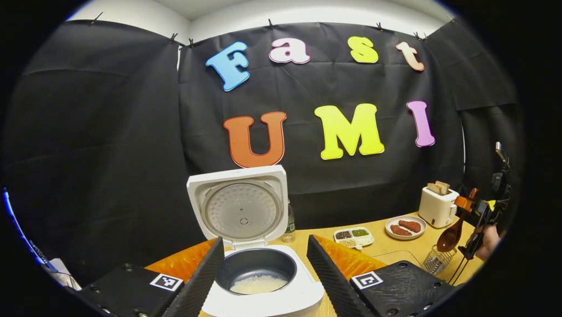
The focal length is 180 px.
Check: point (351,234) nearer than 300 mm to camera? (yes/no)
No
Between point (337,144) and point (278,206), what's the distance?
About 511 mm
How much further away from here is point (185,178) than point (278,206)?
About 392 mm
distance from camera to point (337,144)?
About 789 mm
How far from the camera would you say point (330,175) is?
About 788 mm
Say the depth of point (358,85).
About 766 mm
